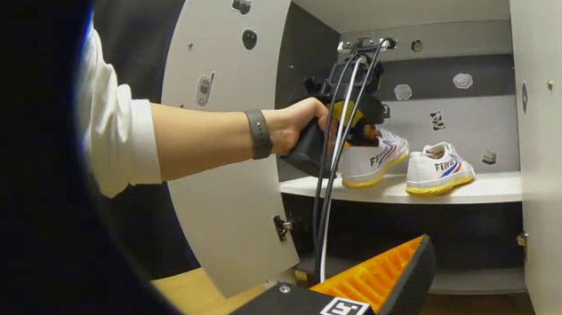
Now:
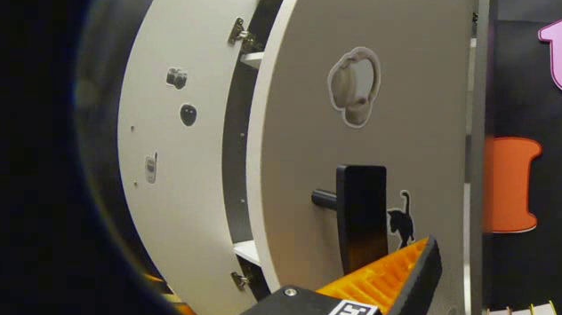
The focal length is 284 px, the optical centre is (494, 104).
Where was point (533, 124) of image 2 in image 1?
hidden
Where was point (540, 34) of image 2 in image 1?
out of view
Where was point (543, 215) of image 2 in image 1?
out of view
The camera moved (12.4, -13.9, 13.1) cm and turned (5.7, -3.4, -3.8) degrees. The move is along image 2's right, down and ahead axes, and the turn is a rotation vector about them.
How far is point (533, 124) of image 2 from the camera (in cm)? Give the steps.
Same point in image 1: hidden, so can't triangulate
Depth by eye ~ 78.1 cm
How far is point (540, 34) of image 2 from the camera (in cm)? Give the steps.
Same point in image 1: out of view, so can't triangulate
Depth by eye ~ 85.3 cm
